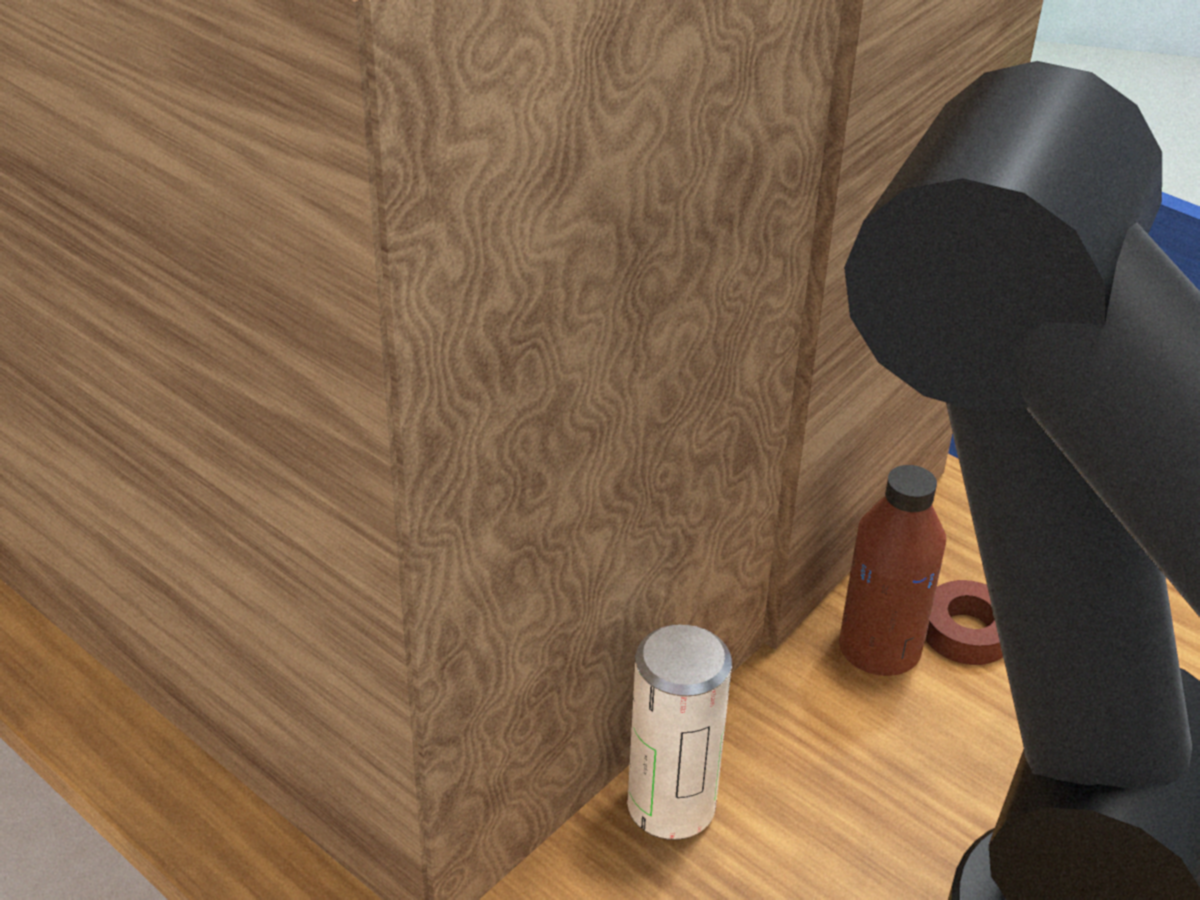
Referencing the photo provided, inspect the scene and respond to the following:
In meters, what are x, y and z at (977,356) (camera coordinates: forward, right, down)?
(0.628, 0.149, -0.037)

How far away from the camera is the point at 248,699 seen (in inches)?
35.32

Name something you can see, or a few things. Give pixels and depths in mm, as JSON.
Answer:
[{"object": "can", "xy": [677, 730], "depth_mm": 875}]

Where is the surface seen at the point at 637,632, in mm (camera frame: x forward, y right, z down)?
(911, 22, 105)

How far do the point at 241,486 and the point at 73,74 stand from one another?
0.677 ft

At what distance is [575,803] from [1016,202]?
50.3 centimetres

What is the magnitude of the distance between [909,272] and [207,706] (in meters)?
0.530

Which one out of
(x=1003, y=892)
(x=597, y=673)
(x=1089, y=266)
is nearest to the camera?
(x=1089, y=266)

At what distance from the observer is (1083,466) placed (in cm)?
61.5

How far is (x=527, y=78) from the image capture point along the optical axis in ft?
2.034

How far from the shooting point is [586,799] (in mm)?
958

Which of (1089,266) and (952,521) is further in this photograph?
(952,521)

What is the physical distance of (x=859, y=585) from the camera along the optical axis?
1.015 meters

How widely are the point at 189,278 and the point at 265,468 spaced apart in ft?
0.318

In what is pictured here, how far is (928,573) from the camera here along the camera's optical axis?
39.13 inches

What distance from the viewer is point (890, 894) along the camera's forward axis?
36.04 inches

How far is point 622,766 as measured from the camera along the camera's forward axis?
0.977 m

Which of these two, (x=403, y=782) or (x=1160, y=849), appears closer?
(x=1160, y=849)
